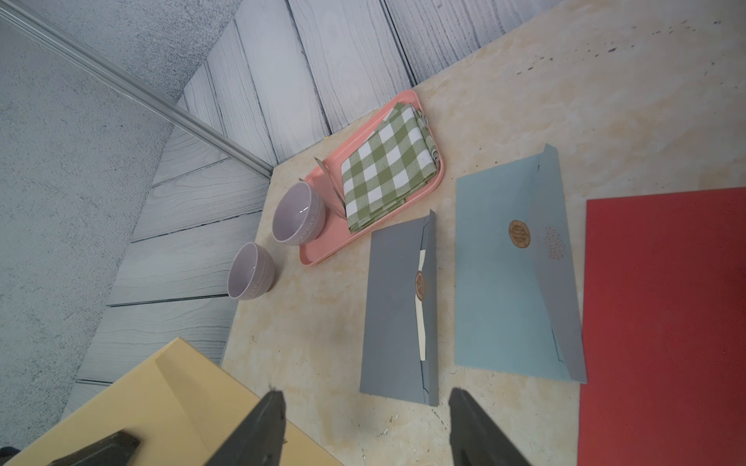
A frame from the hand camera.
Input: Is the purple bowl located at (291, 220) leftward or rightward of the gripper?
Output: left
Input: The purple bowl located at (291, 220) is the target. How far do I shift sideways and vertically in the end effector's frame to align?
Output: left: 15.1 centimeters; down: 9.6 centimeters
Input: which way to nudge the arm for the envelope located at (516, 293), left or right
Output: right
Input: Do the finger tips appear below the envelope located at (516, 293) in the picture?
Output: yes
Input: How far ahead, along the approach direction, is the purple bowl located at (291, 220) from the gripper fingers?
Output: 41.0 centimeters
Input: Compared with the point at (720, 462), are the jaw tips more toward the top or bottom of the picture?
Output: top
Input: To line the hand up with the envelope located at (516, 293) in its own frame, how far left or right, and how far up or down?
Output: right: 14.8 centimeters; down: 6.9 centimeters
